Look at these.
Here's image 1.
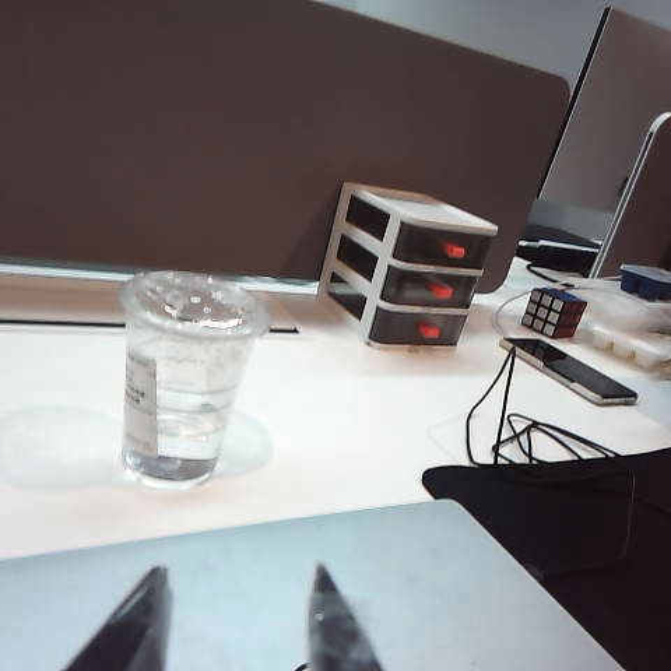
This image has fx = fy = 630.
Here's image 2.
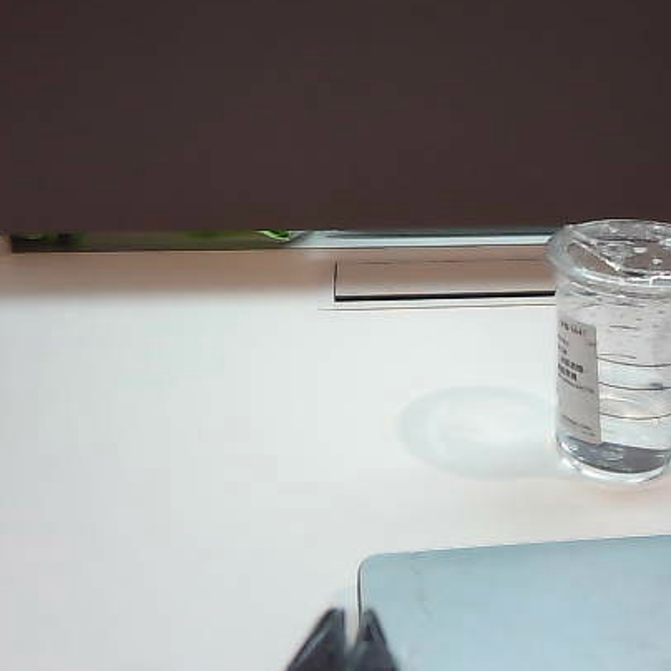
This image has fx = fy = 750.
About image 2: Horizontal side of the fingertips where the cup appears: right
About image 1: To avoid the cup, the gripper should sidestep right.
